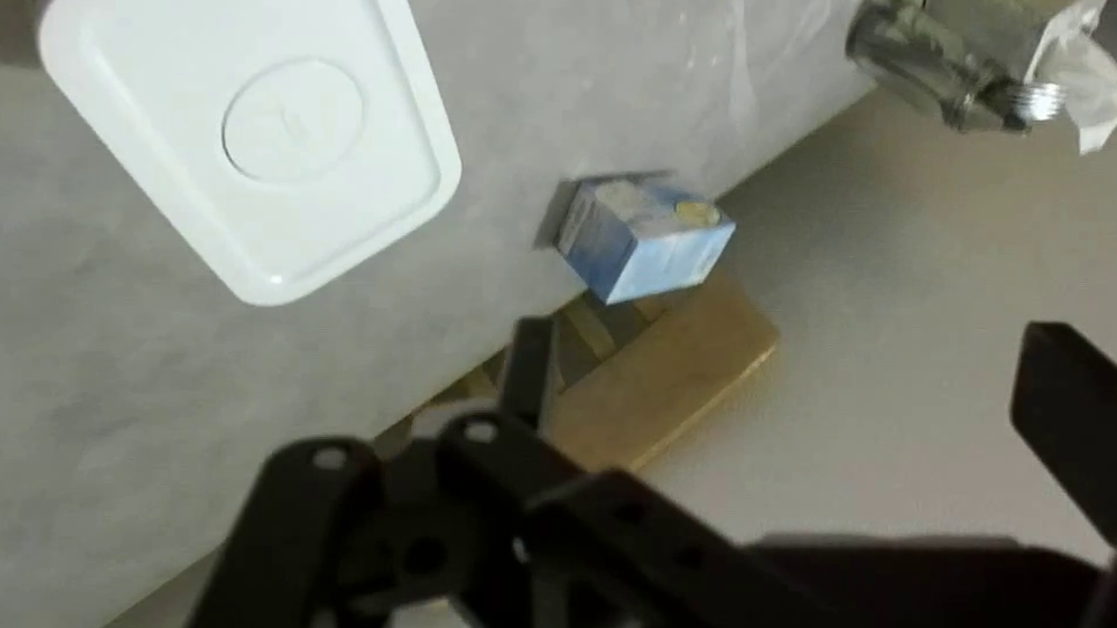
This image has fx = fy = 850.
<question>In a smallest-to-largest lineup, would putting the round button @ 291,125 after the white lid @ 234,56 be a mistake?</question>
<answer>yes</answer>
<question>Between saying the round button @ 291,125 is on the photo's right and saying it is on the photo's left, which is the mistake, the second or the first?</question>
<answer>the first</answer>
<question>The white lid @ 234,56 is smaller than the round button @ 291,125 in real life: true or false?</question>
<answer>false</answer>
